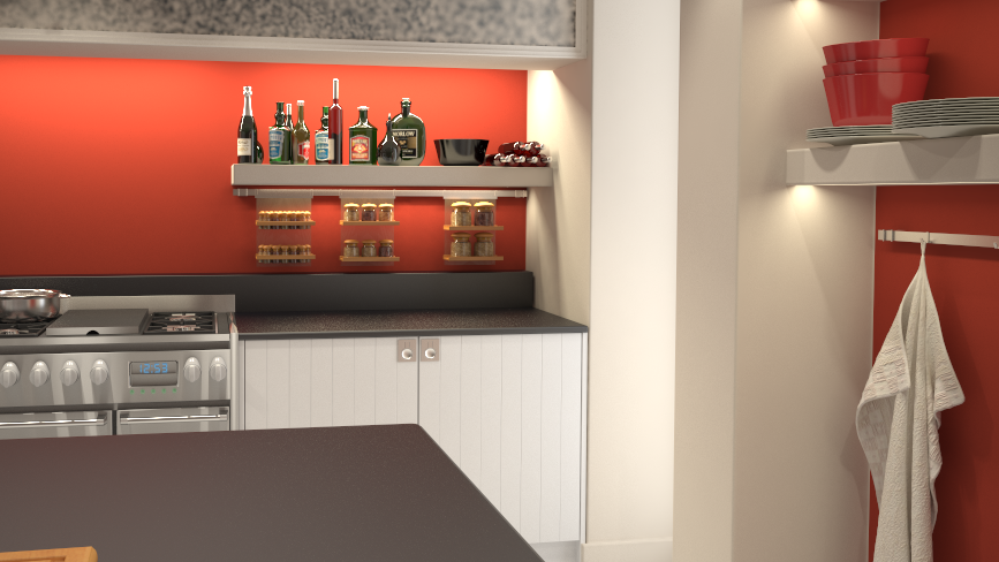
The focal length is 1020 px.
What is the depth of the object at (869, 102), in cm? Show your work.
Endpoints: (825, 92), (926, 88)
True size ~ 27.1 cm
Size in the image = sqrt((926 - 825)**2 + (92 - 88)**2) = 101 px
Distance = focal length * true size / size in the image = 1020 * 27.1 / 101 = 273.7 cm
